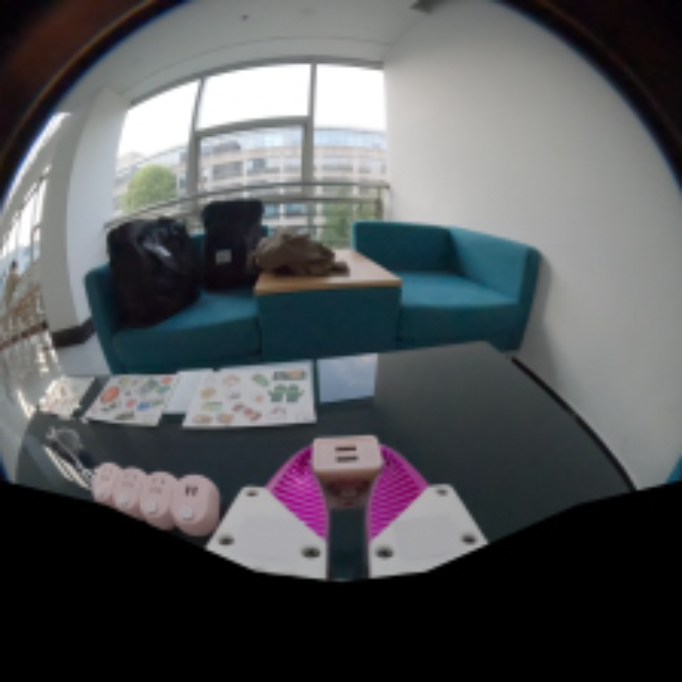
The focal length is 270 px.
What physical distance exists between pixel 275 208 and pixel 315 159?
0.701m

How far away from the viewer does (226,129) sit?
2008 mm

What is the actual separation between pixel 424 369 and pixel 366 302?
1.265 feet

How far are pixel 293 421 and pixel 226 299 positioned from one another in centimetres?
75.2

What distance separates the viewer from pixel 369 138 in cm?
233.0

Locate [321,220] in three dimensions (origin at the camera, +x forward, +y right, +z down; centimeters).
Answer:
(263.3, -21.6, -126.9)

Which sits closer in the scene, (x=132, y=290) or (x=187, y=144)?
(x=132, y=290)

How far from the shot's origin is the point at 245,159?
7.378ft

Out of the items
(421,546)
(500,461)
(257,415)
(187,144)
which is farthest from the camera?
(187,144)

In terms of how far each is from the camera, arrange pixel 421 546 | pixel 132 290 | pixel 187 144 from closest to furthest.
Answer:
pixel 421 546, pixel 132 290, pixel 187 144

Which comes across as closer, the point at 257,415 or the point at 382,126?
the point at 257,415

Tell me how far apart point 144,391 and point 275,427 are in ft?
0.957

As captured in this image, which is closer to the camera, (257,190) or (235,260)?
(235,260)

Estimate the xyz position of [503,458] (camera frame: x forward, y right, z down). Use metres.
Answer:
(0.284, 0.220, 0.160)

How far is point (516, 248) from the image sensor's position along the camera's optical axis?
940 millimetres

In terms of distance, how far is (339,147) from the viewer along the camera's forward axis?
234.4 centimetres

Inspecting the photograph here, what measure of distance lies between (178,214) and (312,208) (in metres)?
1.524

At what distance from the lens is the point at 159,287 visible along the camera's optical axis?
755 mm

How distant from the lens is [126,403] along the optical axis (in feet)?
1.187

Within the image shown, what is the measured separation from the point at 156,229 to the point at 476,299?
4.393ft

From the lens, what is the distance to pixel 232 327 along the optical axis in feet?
2.539

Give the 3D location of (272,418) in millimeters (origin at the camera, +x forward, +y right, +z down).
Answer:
(369, -101, 115)

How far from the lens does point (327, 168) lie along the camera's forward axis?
2442 mm
